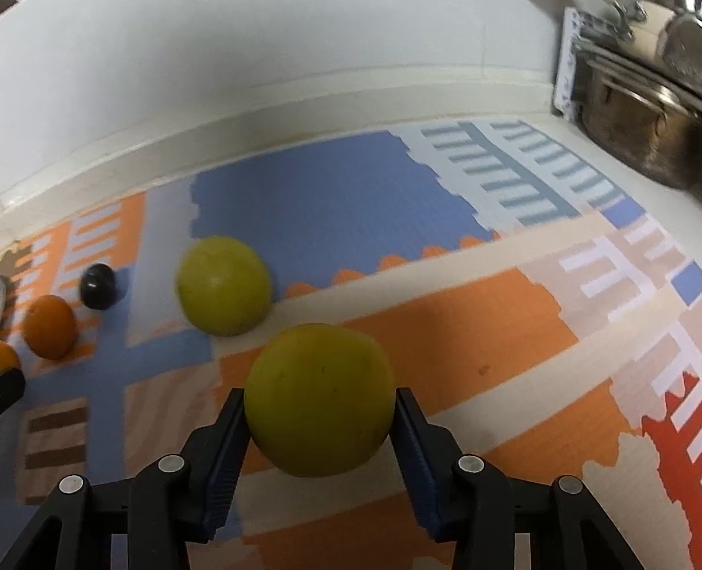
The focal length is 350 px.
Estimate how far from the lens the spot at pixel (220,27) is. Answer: 24.1 cm
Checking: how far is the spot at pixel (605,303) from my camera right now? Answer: 17.7 cm
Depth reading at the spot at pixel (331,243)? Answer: 22.0 cm
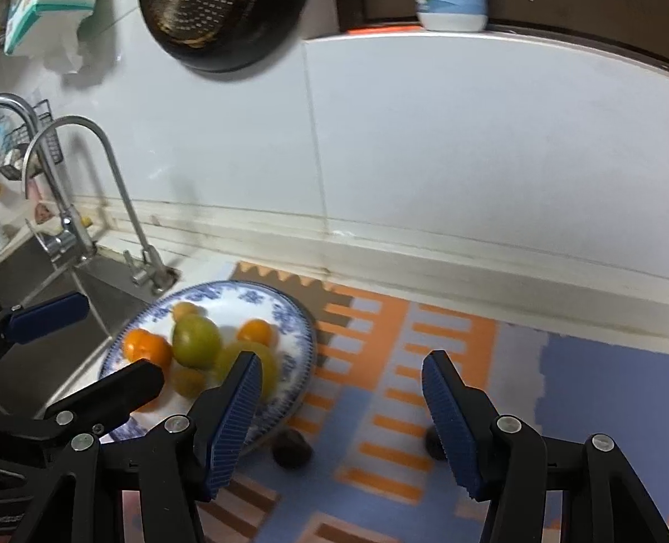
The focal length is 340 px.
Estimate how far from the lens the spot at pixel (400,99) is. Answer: 25.4 cm
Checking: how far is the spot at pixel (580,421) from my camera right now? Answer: 19.7 cm
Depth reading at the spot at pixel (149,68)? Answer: 33.4 cm
